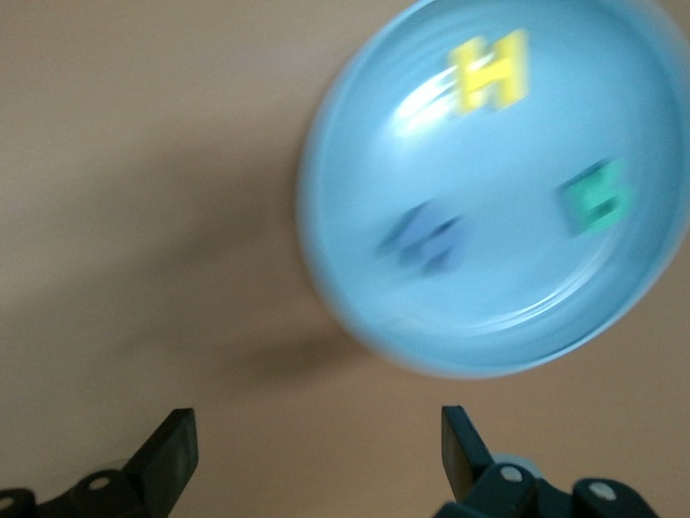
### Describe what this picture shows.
A blurry view of a round blue plate holding yellow, green and bluish-purple letter shapes above a plain tan surface, with two black gripper fingers at the bottom.

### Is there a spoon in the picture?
No, there isn't one.

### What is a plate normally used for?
A plate is normally used for holding and serving food.

### As seen in the photo, which lies farther from the camera: pixel x=153, y=283 or pixel x=388, y=422?
Pixel x=388, y=422.

